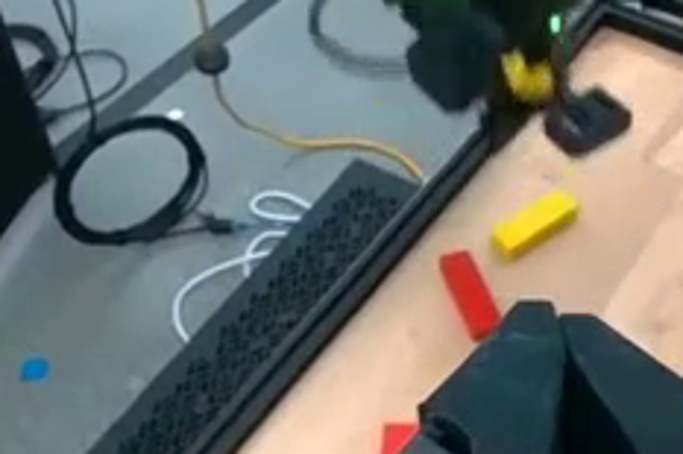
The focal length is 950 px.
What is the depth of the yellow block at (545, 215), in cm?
81.0
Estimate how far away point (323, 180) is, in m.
2.015
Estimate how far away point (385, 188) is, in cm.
119.6
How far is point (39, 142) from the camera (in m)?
1.873
